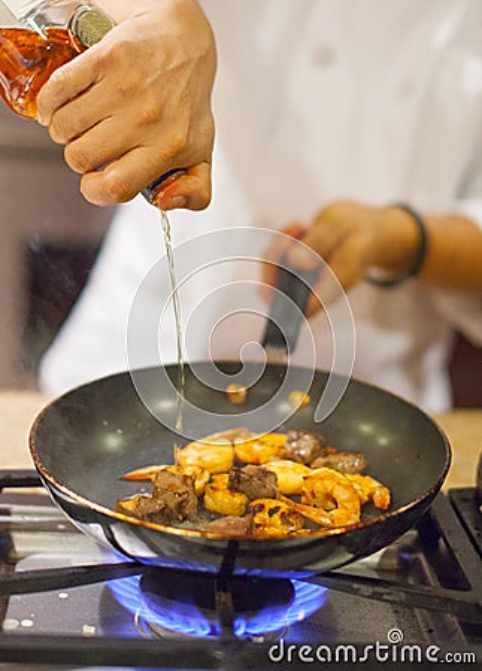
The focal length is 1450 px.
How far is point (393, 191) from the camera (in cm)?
127.8
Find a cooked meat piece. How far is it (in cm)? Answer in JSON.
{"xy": [145, 509], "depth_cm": 85.0}
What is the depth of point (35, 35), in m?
0.793
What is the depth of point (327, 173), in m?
1.268
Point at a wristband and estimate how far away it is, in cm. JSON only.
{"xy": [417, 257], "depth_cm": 124.2}
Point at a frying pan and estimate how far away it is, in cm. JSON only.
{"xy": [149, 437], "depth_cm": 98.2}
